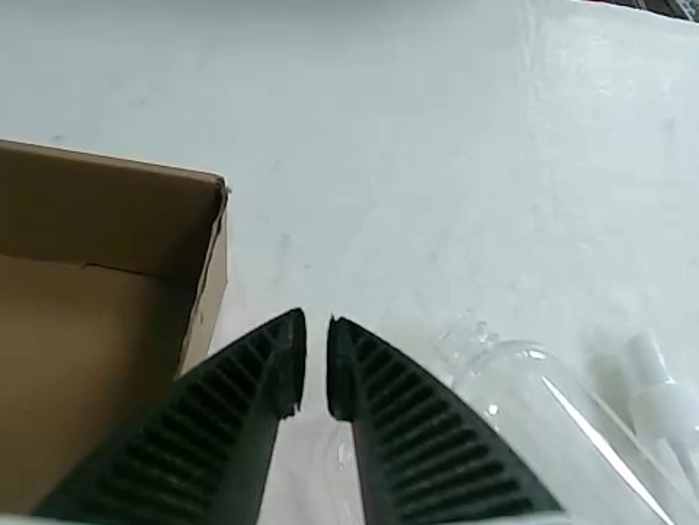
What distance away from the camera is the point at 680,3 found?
1427 millimetres

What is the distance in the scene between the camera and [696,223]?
311 mm

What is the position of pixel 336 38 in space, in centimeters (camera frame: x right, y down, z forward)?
(-0.8, -13.0, 38.1)

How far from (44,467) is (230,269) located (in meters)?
0.094

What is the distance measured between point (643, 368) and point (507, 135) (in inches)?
5.56

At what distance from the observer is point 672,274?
28.8 centimetres

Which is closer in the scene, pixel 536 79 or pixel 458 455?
pixel 458 455

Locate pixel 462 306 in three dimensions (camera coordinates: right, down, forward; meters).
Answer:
(0.045, 0.017, 0.261)

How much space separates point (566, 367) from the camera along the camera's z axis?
0.248 m

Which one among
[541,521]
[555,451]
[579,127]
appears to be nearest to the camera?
[541,521]

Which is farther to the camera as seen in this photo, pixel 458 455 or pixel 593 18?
pixel 593 18

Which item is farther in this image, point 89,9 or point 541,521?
point 89,9

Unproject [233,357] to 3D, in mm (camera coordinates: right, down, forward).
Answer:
(-22, 18, 124)

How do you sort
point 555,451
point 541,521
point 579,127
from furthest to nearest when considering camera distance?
point 579,127 > point 555,451 > point 541,521

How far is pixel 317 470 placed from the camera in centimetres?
20.9

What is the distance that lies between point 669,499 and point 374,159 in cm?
18.6

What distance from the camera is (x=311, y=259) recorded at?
0.875 feet

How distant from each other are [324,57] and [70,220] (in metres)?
0.194

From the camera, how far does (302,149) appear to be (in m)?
0.313

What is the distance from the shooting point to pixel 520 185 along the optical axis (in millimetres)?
315

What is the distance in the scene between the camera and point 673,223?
0.310 m

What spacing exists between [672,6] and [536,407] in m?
1.499

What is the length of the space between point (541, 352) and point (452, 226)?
0.070 meters
